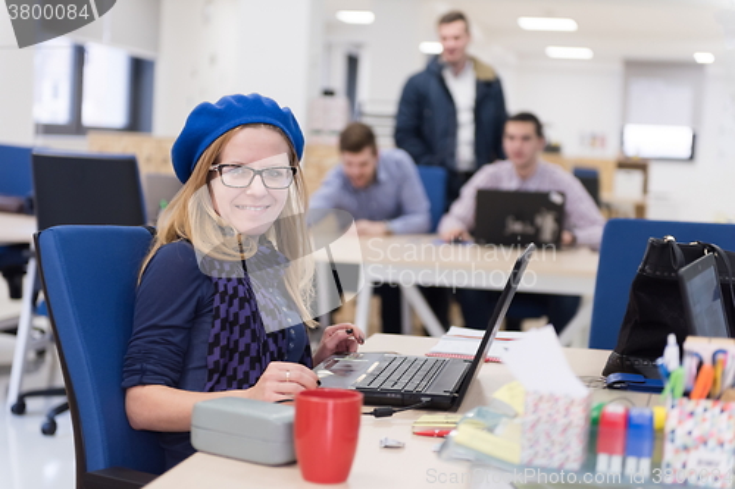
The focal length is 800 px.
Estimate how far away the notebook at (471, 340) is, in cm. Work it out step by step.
Edges: (426, 354), (522, 333)
Real size ≈ 18.6 cm
Apparent size = √((522 - 426)² + (354 - 333)²) = 98 px
Distance = focal length · real size / apparent size = 800 · 18.6 / 98 = 151.8 cm
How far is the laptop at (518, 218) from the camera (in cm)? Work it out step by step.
Edges: (474, 216), (564, 219)
Real size ≈ 33.3 cm
Apparent size = √((564 - 474)² + (219 - 216)²) = 90 px
Distance = focal length · real size / apparent size = 800 · 33.3 / 90 = 296.0 cm
